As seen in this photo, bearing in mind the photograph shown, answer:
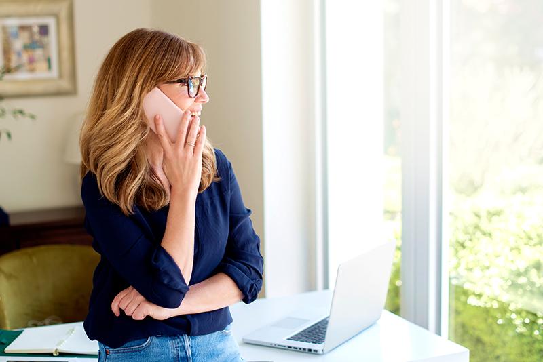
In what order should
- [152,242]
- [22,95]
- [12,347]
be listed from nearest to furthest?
[152,242] < [12,347] < [22,95]

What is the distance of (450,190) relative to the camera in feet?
7.56

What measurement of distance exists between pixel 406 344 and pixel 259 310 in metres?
0.54

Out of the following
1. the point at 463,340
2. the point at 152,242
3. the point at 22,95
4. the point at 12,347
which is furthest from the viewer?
the point at 22,95

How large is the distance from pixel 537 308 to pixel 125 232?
125 cm

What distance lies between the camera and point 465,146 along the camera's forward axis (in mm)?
2229

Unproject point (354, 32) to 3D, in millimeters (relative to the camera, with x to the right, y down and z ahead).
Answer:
(341, -611, 2773)

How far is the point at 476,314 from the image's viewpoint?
7.33ft

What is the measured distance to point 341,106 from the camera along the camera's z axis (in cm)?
288

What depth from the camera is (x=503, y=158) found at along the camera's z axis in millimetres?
2078

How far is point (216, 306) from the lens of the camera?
1.51 m

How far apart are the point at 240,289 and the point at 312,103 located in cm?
151

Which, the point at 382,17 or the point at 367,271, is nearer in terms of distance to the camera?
the point at 367,271

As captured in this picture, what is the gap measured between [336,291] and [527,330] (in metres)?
0.67

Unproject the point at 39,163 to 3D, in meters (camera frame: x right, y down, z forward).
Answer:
(-1.40, -0.10, 4.09)

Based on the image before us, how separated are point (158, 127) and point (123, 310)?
0.40 meters

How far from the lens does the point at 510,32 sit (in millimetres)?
2037

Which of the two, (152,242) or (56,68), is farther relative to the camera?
(56,68)

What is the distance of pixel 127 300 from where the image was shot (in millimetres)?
1436

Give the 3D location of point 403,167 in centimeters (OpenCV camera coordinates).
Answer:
(47, -5, 243)

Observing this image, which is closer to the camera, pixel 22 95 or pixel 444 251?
pixel 444 251

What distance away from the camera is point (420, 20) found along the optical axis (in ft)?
7.56

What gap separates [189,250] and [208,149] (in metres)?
0.29
